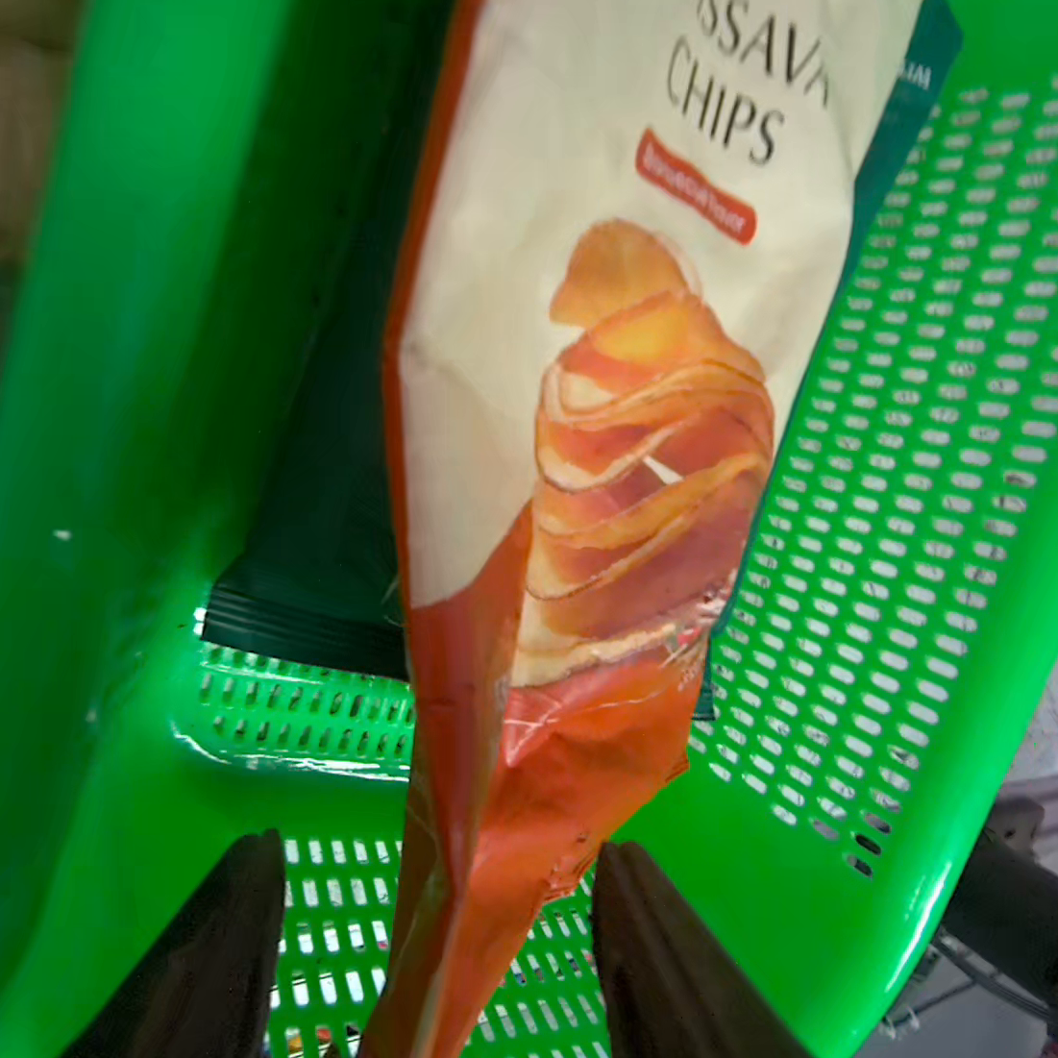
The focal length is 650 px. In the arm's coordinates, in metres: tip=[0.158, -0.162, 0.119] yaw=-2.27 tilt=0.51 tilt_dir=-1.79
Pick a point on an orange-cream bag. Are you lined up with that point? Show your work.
Orange-cream bag: pixel (668, 81)
Spot straight below the gripper: (421, 838)
Offset right in the image ≈ 0.056 m
Offset up in the image ≈ 0.112 m
Image right, in the arm's axes = (cos(yaw), sin(yaw)) = (cos(-2.27), sin(-2.27)) = (-0.644, -0.765)
Image up, in the arm's axes = (-sin(yaw), cos(yaw)) = (0.765, -0.644)
Move = offset right * image right + offset up * image up = 0.056 * (-0.644, -0.765) + 0.112 * (0.765, -0.644) = (0.050, -0.115) m
Goal = tip + move = (0.158, -0.162) + (0.050, -0.115) = (0.208, -0.277) m
Distance to move = sqrt(0.050^2 + (-0.115)^2) = 0.125 m
Lined up (within 0.02 m)? 0.125 >= 0.02, so no
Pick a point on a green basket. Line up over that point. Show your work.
Green basket: pixel (796, 834)
Spot straight below the gripper: (421, 838)
Offset right in the image ≈ 0.157 m
Offset up in the image ≈ -0.084 m
Image right, in the arm's axes = (cos(yaw), sin(yaw)) = (cos(-2.27), sin(-2.27)) = (-0.644, -0.765)
Image up, in the arm's axes = (-sin(yaw), cos(yaw)) = (0.765, -0.644)
Move = offset right * image right + offset up * image up = 0.157 * (-0.644, -0.765) + (-0.084) * (0.765, -0.644) = (-0.165, -0.066) m
Goal = tip + move = (0.158, -0.162) + (-0.165, -0.066) = (-0.007, -0.228) m
Distance to move = sqrt((-0.165)^2 + (-0.066)^2) = 0.178 m
Already lined up (within 0.02 m)? 0.178 >= 0.02, so no
